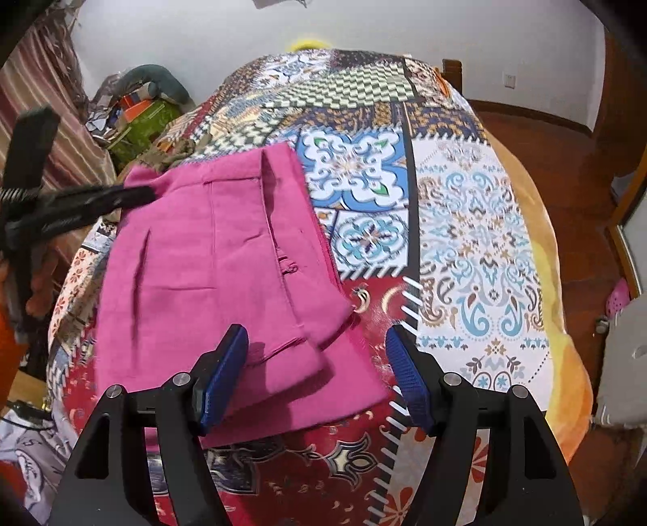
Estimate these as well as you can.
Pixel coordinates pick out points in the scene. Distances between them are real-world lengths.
- Length of the straight line joining the point at (315, 329) and the point at (126, 193)?
- 19.6 centimeters.
- Tell me if the point at (392, 348) is beyond 30 centimeters from the camera. (yes/no)
- No.
- Does the point at (126, 193) sit beyond the 30 centimeters mark from the camera? (yes/no)
- No.
- farther from camera: the point at (272, 466) or the point at (377, 234)?
- The point at (377, 234).
- From the point at (392, 348), how far is the point at (377, 234)?
- 11.5 centimeters.
- the depth at the point at (315, 329)?
- 13.6 centimeters.
